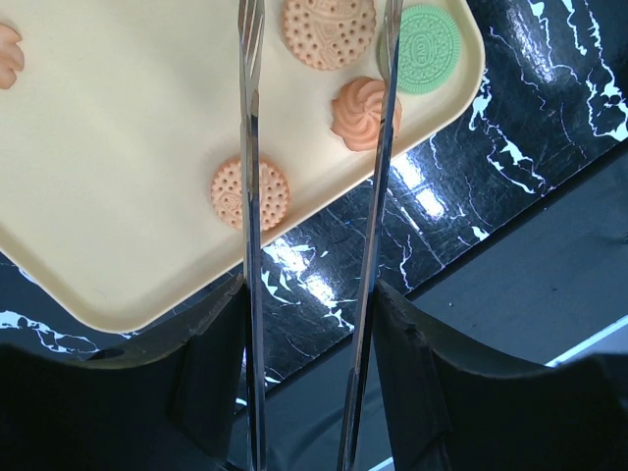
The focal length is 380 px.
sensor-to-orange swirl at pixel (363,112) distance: 8.4 in
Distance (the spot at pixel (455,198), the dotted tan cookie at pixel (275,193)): 4.7 in
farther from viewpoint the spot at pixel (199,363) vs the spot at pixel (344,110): the spot at pixel (344,110)
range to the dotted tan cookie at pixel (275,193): 9.1 in
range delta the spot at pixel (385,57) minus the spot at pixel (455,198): -1.5 in
